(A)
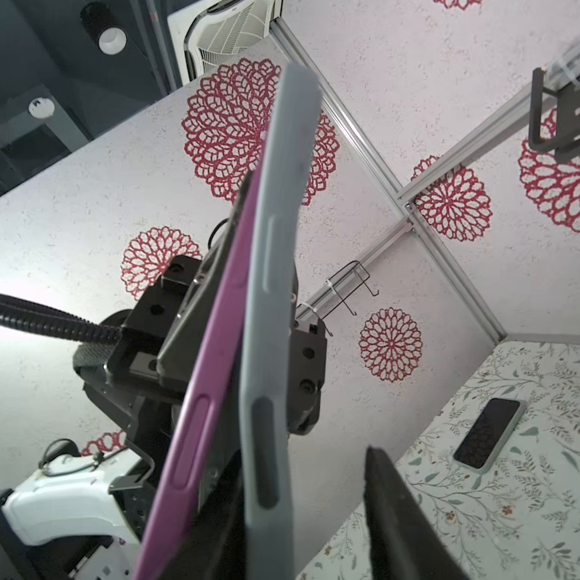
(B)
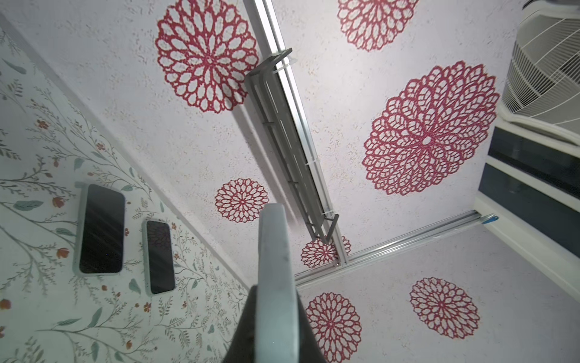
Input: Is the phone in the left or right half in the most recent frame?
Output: left
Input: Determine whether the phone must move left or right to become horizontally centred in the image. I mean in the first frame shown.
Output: left
